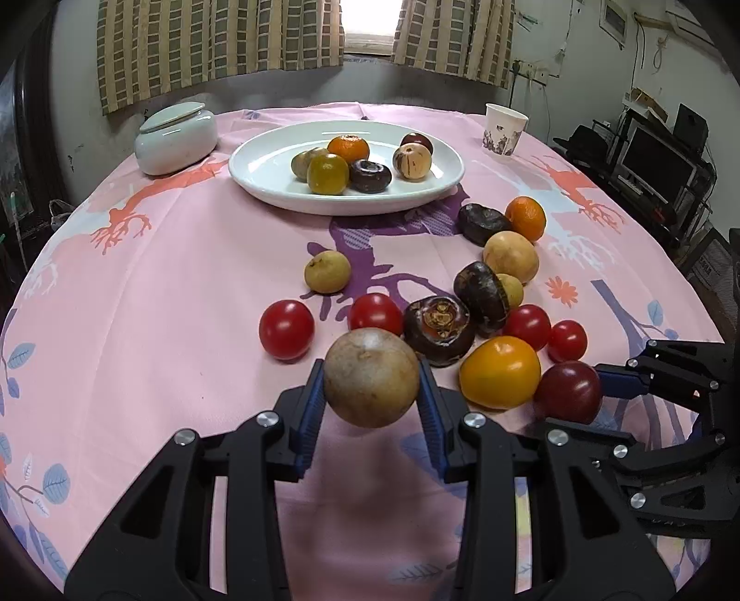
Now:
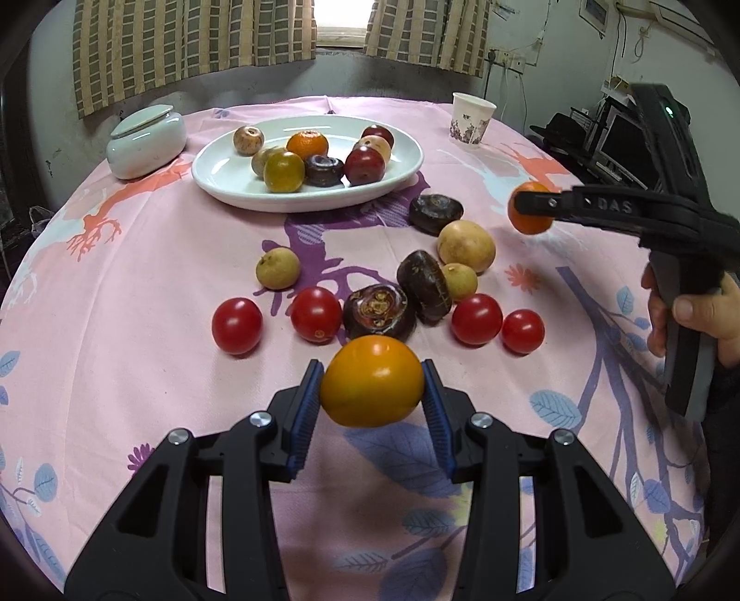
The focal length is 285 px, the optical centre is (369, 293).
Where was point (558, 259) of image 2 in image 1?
[593, 272]
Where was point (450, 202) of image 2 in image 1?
[497, 213]
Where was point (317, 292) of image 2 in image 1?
[377, 299]
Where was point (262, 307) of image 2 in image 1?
[313, 311]
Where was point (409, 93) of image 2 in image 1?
[435, 103]
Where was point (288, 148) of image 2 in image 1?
[330, 151]
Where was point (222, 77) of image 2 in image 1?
[249, 80]
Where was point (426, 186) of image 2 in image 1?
[465, 196]
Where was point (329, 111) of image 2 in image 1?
[363, 117]
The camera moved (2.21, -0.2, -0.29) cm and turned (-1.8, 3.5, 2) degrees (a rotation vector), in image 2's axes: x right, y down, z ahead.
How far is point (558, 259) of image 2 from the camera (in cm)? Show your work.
Same point in image 1: (593, 272)
Lens distortion: too large to triangulate
Estimated depth ≈ 23.6 cm
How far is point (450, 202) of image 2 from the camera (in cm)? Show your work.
Same point in image 1: (497, 213)
Lens distortion: too large to triangulate
Estimated depth ≈ 23.5 cm
